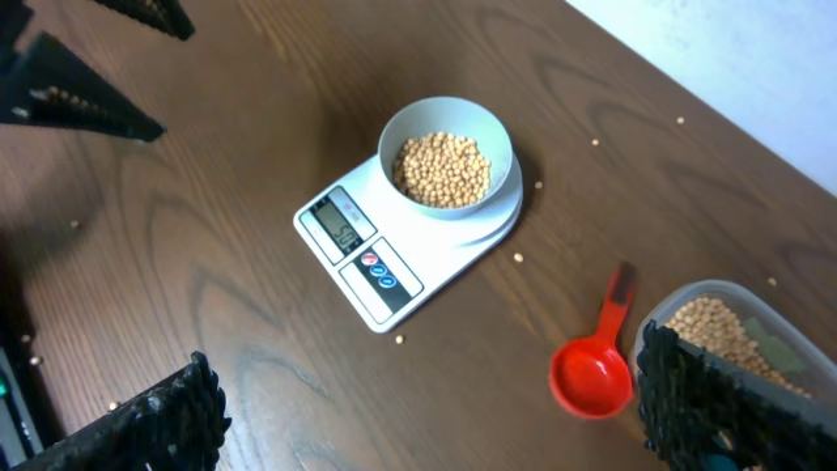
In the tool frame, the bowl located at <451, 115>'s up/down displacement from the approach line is 4 millimetres up.
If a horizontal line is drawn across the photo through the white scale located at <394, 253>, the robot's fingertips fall below it.
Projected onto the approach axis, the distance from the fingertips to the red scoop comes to 207 millimetres.
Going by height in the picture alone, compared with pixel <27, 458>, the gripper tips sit higher.
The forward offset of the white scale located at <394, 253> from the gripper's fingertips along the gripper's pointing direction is 291 millimetres.
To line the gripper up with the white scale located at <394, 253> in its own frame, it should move 21 millimetres to the left and 116 millimetres down.
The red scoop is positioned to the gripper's right.
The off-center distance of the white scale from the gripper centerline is 21 millimetres to the left.
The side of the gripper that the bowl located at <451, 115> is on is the right.
